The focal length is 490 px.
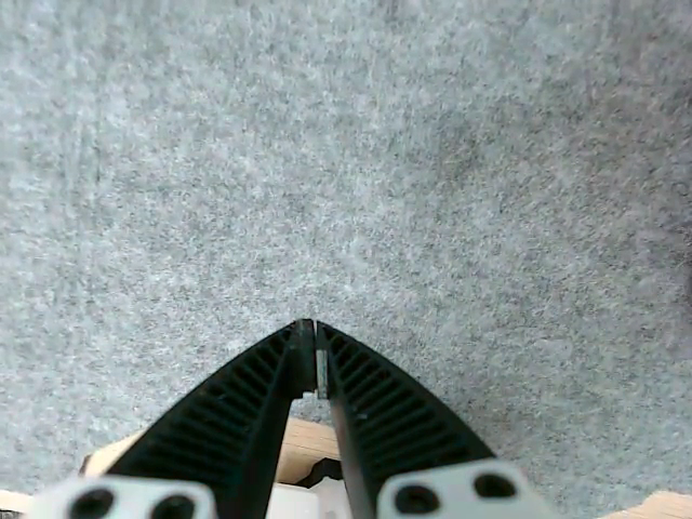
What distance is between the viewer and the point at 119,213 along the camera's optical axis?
17.8cm

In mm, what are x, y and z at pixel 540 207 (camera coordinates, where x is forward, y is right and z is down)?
(174, 73, -17)

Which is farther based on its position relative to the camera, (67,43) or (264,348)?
(67,43)

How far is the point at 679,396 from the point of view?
21.2 cm

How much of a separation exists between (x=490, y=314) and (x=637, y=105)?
88mm

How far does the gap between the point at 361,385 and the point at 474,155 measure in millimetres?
97

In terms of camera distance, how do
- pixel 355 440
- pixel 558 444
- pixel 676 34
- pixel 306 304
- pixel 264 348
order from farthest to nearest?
1. pixel 558 444
2. pixel 306 304
3. pixel 676 34
4. pixel 264 348
5. pixel 355 440

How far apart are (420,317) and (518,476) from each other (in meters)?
0.121

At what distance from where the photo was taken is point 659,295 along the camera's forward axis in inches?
7.47

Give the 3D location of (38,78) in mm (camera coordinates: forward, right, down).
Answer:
(157, -94, -56)

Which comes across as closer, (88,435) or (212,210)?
(212,210)

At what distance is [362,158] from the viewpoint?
0.549ft

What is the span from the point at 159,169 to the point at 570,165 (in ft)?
0.461

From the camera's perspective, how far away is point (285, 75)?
6.13 inches

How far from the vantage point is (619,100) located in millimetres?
158

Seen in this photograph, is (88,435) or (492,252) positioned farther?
(88,435)

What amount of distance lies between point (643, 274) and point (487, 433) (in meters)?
0.096

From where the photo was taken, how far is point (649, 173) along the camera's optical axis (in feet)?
0.553

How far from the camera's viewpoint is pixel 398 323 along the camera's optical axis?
7.77 inches

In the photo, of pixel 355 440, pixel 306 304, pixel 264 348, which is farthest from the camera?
pixel 306 304

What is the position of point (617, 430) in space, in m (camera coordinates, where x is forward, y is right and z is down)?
(0.221, 0.128, 0.080)

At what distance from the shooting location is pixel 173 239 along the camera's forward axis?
182 mm

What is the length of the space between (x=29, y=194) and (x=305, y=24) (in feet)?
0.372
